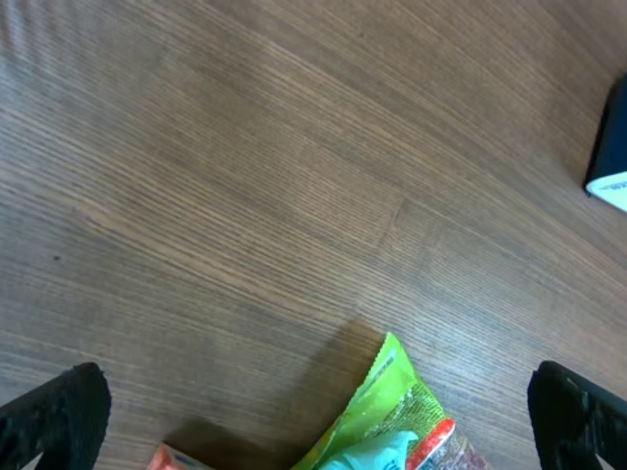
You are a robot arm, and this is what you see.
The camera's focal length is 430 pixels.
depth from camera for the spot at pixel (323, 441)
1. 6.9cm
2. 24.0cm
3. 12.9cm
2
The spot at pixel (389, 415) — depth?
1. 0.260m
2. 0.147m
1
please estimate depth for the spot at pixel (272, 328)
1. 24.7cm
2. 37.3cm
1
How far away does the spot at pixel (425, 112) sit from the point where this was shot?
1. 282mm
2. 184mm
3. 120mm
1
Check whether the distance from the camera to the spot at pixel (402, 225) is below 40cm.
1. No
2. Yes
2
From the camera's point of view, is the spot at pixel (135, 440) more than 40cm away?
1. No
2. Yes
1
